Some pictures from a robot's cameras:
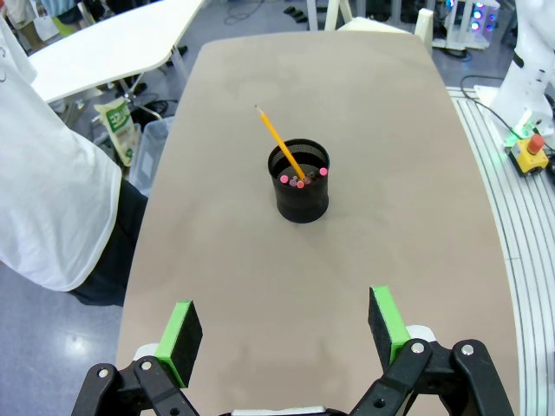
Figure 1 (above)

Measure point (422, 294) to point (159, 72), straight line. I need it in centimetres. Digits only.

276.8

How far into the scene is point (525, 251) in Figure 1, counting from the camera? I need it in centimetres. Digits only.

52.8

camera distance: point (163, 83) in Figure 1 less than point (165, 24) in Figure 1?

no

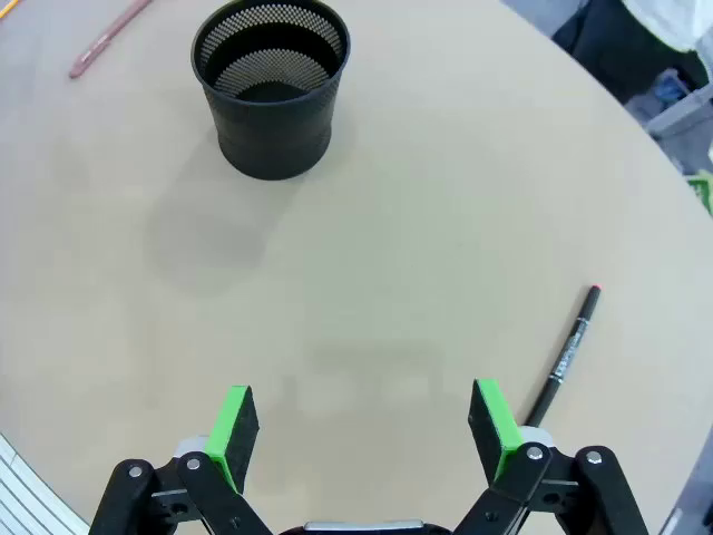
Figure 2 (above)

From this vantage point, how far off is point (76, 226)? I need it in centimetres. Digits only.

24.4

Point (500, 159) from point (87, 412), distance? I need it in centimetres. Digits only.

36.7

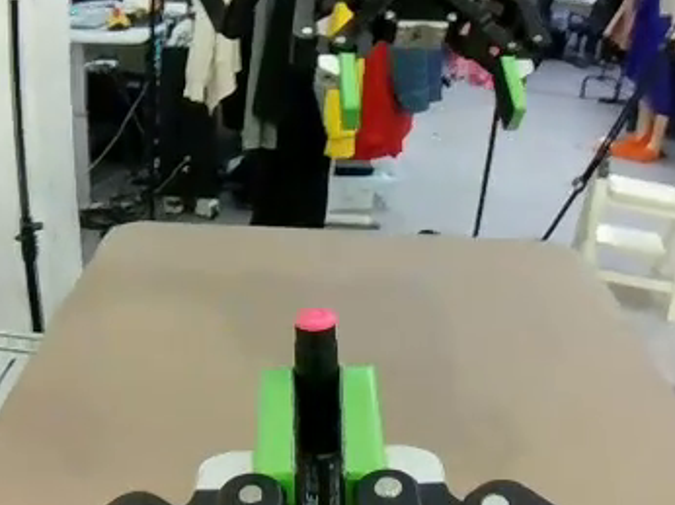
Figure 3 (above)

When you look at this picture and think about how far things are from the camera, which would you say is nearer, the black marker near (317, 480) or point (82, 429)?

black marker near (317, 480)

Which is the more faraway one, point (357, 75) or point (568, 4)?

point (568, 4)

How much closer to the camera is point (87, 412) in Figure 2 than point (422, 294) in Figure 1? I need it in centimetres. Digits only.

17.5

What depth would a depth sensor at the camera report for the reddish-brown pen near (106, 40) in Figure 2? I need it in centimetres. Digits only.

26.5

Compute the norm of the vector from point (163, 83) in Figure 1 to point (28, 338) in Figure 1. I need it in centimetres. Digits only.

218.4

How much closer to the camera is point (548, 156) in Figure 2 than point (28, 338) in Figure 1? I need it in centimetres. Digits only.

108.8

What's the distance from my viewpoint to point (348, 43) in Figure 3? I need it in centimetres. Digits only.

38.1

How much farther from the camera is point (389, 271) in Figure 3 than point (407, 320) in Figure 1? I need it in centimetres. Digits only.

41.9

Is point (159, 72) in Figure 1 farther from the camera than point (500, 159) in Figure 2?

yes

